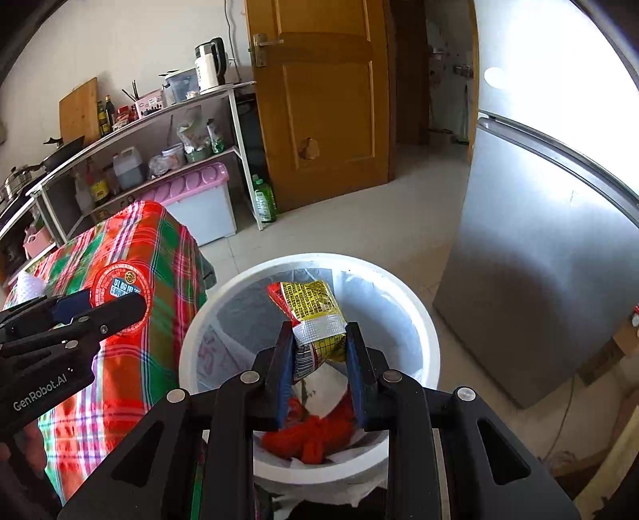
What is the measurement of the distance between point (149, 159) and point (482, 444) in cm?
156.1

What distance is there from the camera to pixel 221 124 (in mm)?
1136

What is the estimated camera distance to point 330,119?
111.0cm

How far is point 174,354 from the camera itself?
0.758 ft

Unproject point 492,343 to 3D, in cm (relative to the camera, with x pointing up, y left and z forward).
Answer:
(-19.2, -45.9, 50.5)

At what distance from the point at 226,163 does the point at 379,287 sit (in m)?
1.336

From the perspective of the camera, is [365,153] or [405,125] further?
[405,125]

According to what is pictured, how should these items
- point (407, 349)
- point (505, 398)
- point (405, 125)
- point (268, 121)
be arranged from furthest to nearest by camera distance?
point (405, 125) > point (268, 121) > point (505, 398) > point (407, 349)

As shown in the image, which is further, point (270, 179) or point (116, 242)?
point (270, 179)

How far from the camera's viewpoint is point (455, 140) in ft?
8.079

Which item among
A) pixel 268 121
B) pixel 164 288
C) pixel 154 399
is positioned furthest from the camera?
pixel 268 121

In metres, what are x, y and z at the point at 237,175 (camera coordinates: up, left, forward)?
(0.561, 0.477, 1.351)

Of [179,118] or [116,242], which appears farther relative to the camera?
[179,118]

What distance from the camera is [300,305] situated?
0.111 meters

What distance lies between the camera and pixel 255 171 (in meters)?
1.216

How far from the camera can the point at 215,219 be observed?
1.099 metres

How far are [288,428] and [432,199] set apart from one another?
1.486 m

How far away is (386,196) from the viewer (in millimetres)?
1405

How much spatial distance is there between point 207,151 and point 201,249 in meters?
0.516

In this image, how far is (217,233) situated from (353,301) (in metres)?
1.039

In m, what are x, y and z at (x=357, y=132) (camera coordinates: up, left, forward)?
(0.766, -0.225, 1.215)

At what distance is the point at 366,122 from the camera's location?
1.195m

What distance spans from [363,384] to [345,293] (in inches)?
8.90
